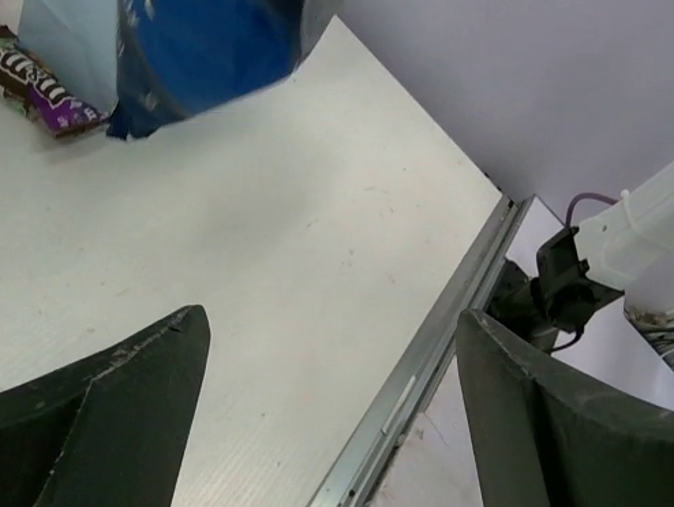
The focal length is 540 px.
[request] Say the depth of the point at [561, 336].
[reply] 68 centimetres
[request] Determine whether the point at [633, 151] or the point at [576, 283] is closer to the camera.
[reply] the point at [576, 283]
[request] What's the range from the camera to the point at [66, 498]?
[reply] 8 centimetres
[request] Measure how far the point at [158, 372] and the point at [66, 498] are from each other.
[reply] 4 centimetres
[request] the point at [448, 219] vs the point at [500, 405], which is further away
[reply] the point at [448, 219]
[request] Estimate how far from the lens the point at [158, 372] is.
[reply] 12 centimetres
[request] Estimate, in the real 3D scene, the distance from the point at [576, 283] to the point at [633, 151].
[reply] 32 centimetres
